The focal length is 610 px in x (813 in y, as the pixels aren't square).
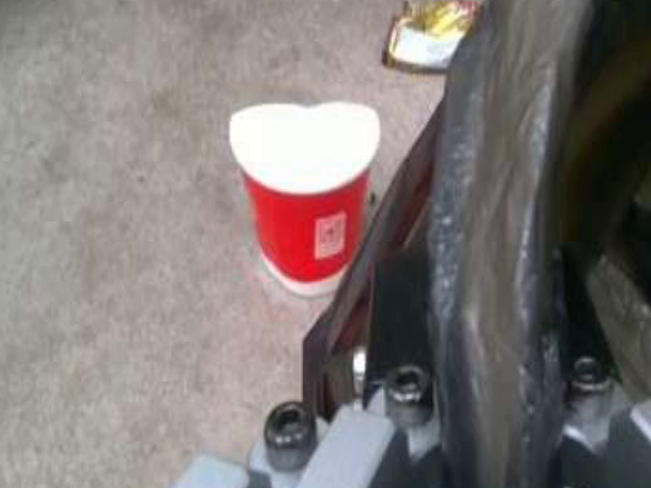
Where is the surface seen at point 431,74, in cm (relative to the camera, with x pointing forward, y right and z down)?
(75.3, 13.3, -15.7)

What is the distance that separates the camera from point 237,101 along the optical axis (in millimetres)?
719

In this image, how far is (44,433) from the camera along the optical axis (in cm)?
51.1

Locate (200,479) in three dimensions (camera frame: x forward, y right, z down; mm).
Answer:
(93, -17, 25)

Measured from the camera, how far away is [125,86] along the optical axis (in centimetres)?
71.9

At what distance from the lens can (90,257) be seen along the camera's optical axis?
597mm

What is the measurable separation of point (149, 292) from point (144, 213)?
0.074 meters

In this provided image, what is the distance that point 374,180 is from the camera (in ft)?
2.172

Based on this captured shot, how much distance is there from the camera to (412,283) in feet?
0.418

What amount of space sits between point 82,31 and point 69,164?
172 mm

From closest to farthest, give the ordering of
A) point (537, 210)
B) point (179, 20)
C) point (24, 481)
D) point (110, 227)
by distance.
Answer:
1. point (537, 210)
2. point (24, 481)
3. point (110, 227)
4. point (179, 20)

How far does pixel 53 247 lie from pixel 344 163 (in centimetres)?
28.0

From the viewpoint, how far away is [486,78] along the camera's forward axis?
0.120 metres

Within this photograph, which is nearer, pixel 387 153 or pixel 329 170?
pixel 329 170

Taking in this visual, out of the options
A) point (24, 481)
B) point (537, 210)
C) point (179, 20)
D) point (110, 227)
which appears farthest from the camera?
point (179, 20)

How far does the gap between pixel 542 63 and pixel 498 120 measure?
11 millimetres

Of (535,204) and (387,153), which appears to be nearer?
(535,204)

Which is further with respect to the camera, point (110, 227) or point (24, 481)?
point (110, 227)

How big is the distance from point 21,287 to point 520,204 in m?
0.559

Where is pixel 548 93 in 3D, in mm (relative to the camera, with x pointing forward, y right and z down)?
(103, 39, -20)

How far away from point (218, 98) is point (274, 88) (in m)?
0.064

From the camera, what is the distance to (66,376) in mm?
537

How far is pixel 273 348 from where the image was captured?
555 millimetres
